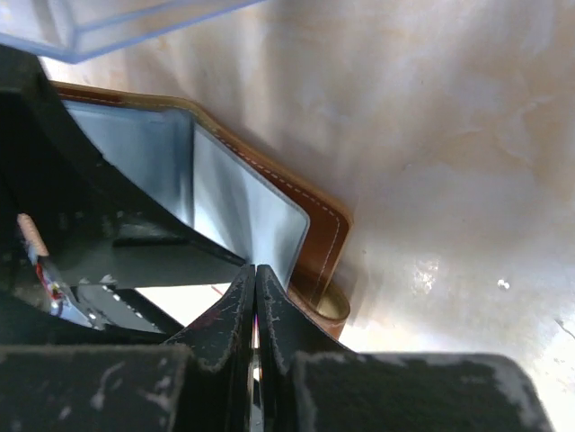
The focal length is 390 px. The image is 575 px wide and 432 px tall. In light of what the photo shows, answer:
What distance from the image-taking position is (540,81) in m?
0.079

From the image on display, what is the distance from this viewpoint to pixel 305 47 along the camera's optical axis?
10.6cm

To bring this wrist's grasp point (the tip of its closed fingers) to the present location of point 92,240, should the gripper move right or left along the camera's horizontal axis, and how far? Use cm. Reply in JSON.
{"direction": "left", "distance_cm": 5.5}

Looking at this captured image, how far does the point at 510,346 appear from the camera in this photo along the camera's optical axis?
11.7 centimetres

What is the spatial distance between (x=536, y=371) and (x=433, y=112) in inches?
3.25

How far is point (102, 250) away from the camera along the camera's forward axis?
13.5 centimetres

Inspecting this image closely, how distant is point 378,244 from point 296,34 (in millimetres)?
68

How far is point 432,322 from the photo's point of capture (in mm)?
131

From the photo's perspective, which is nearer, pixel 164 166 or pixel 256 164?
pixel 256 164

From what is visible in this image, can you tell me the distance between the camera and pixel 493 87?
8.5 centimetres

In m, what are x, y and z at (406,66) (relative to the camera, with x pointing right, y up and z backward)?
(0.028, 0.035, -0.093)

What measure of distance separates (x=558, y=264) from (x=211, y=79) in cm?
11.5

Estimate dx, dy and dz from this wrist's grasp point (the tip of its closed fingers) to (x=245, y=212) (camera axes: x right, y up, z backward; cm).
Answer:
(-0.4, 2.3, -0.2)

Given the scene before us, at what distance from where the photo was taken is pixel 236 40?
11.8 centimetres

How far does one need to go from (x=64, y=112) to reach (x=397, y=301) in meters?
0.120

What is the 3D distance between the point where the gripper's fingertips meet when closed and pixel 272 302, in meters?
0.046

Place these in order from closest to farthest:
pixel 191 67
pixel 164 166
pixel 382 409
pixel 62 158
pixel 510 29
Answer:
pixel 382 409 → pixel 510 29 → pixel 62 158 → pixel 191 67 → pixel 164 166

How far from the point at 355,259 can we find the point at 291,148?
1.76 inches

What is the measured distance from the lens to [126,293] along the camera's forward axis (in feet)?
1.136

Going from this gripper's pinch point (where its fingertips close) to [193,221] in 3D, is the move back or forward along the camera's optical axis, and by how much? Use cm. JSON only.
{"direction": "forward", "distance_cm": 3.0}

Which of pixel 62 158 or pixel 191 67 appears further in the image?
pixel 191 67

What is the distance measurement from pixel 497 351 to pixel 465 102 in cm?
7.8

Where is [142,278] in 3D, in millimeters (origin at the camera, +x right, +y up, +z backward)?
(-59, -25, -155)

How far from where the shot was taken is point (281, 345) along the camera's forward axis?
76 millimetres

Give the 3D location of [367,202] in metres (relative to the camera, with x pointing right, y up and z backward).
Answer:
(0.025, 0.004, -0.121)

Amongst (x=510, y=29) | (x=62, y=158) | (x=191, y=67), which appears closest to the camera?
(x=510, y=29)

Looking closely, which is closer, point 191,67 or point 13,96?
point 13,96
